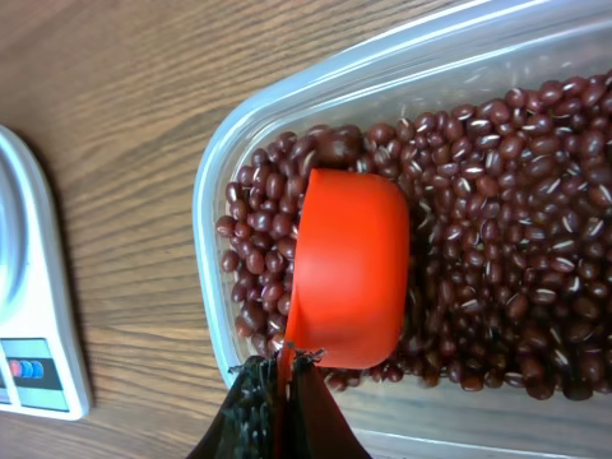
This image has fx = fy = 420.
the surface at (432, 434)/the surface at (247, 208) farther from lens: surface at (432, 434)
proximity winner the surface at (304, 374) vs the surface at (74, 45): surface at (304, 374)
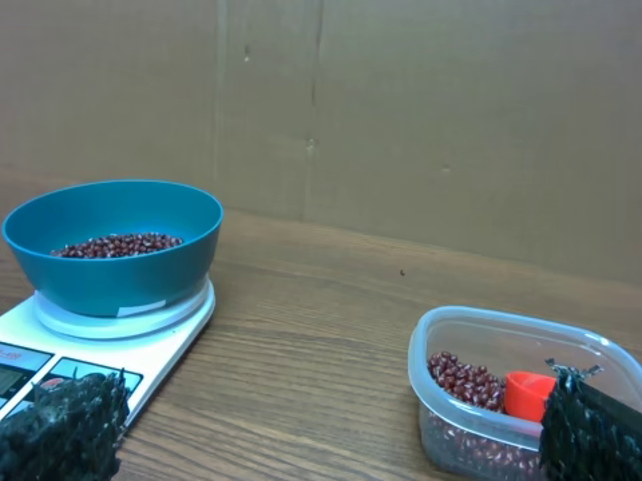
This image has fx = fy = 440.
the surface at (558, 404)/the surface at (569, 301) farther from lens: surface at (569, 301)
proximity winner the surface at (39, 152) vs the surface at (619, 118): surface at (619, 118)
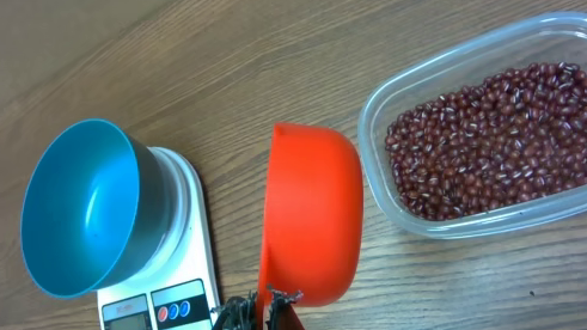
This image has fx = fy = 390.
the surface at (69, 61)/the surface at (60, 190) farther from lens: surface at (69, 61)
proximity winner the surface at (453, 68) vs the surface at (196, 120): surface at (453, 68)
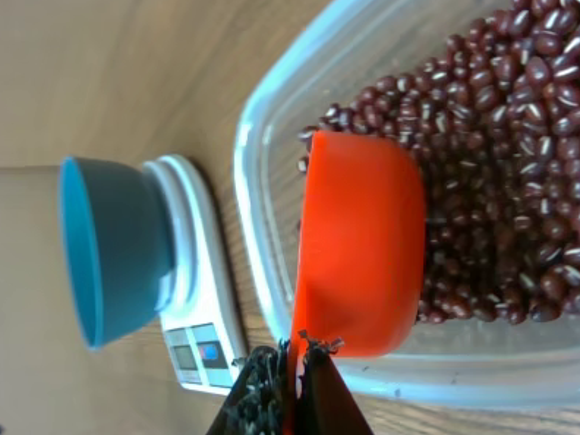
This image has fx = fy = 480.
the surface at (349, 273)/the surface at (299, 153) farther from lens: surface at (299, 153)
proximity winner the surface at (454, 403) vs the surface at (262, 259): surface at (454, 403)
